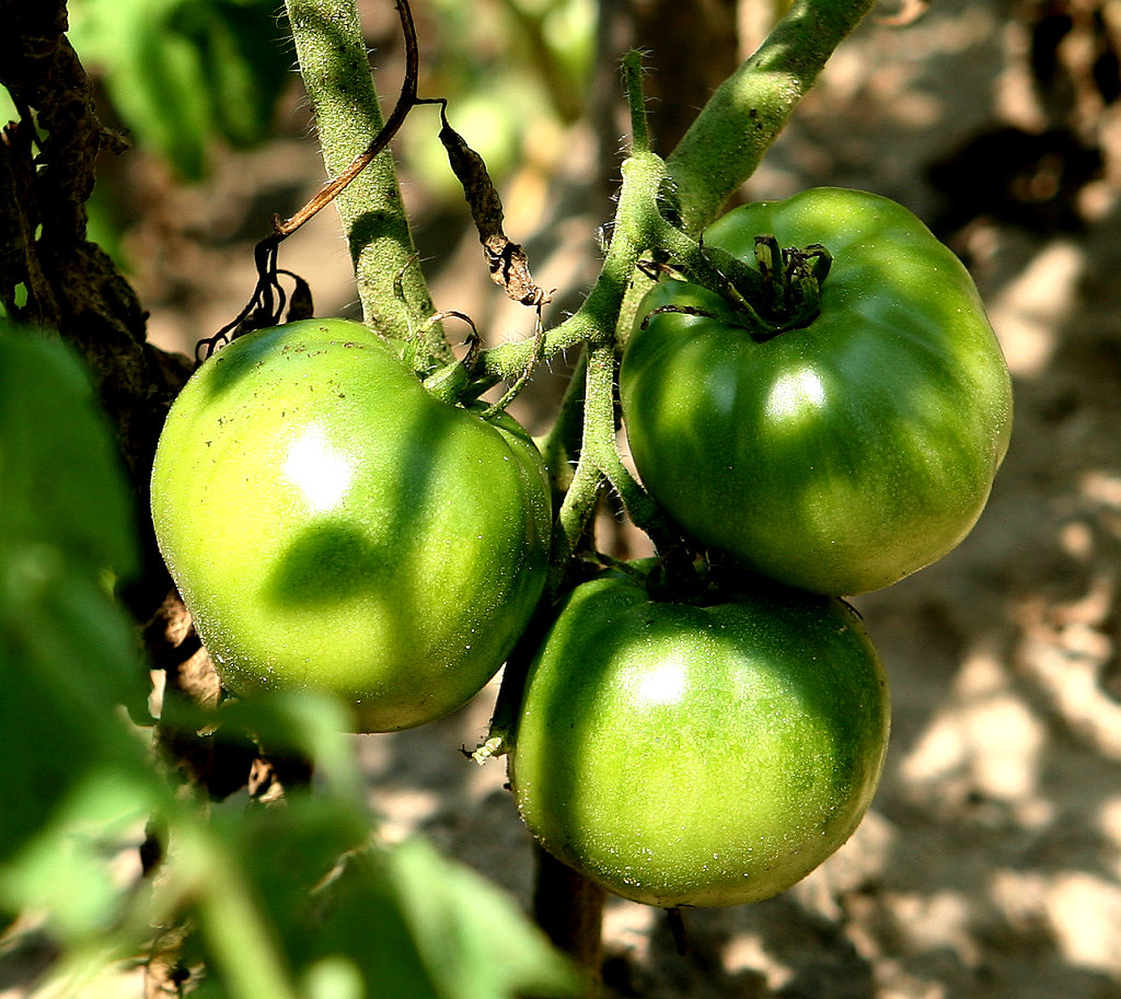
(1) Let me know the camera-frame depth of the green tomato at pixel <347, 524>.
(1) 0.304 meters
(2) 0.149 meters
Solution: 1
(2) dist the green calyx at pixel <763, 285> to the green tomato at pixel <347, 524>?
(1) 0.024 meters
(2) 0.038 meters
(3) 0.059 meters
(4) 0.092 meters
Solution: 4
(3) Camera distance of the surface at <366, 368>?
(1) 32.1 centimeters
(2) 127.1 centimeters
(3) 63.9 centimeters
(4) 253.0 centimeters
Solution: 1
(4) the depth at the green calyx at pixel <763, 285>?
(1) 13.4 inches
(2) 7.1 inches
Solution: 1
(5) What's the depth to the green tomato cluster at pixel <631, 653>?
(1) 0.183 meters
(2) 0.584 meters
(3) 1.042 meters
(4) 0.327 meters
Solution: 4
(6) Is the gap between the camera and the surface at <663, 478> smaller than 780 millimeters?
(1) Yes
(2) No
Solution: 1
